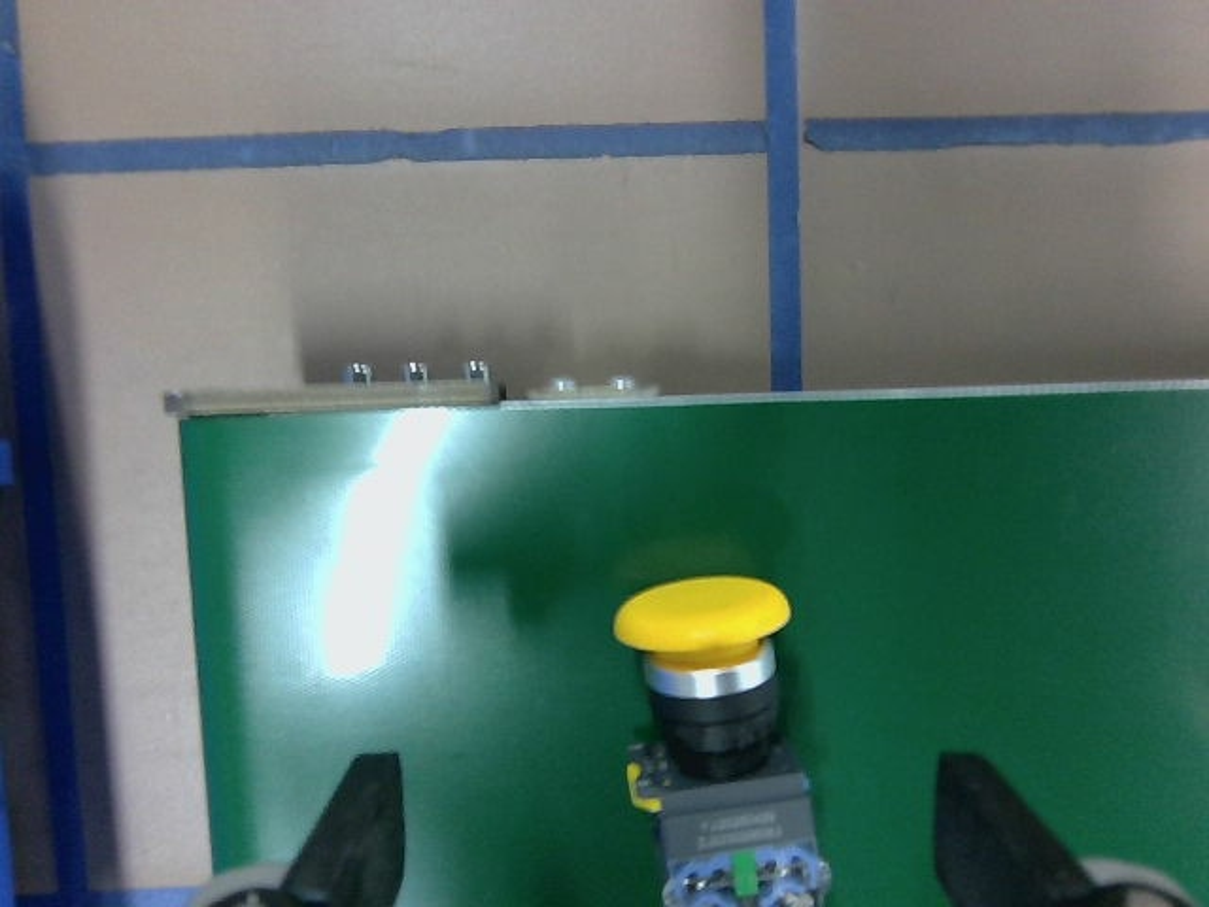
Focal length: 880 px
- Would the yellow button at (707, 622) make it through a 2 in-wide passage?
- Yes.
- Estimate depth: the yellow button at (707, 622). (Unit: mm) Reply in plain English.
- The z-distance from the camera to the yellow button at (707, 622) is 207 mm.
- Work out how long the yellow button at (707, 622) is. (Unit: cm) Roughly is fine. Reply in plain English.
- From one end to the other, the yellow button at (707, 622) is roughly 4 cm.
